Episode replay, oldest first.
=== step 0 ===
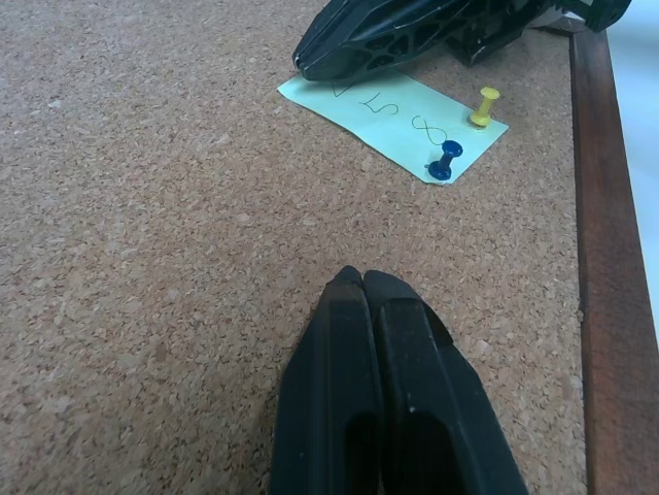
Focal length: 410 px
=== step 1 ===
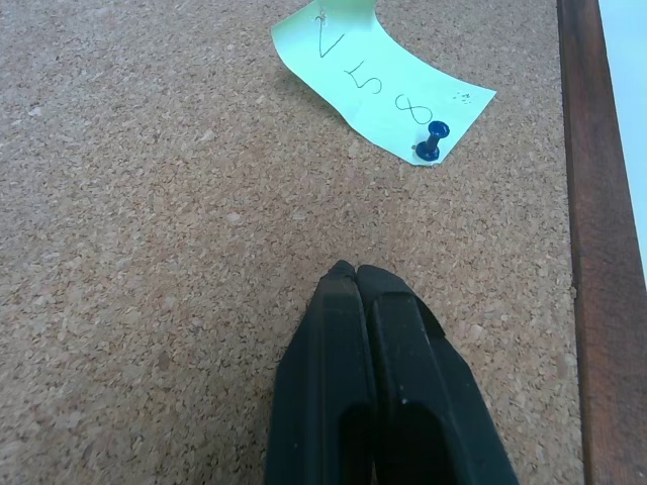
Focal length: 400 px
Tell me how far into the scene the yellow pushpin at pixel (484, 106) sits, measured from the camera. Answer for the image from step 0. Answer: About 148 mm from the camera.
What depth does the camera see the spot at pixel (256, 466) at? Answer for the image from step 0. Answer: I'd say 80 mm.
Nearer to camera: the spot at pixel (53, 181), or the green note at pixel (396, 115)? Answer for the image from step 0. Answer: Should be the spot at pixel (53, 181).
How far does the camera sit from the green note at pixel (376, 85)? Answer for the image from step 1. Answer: 151 mm or so.
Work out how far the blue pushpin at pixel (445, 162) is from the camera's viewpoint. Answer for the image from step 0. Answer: The camera is 131 mm from the blue pushpin at pixel (445, 162).
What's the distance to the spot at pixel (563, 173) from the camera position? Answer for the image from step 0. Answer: It's about 144 mm away.
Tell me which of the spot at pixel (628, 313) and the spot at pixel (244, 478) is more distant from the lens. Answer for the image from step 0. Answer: The spot at pixel (628, 313) is deeper.
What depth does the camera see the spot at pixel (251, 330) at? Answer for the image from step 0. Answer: 97 mm.
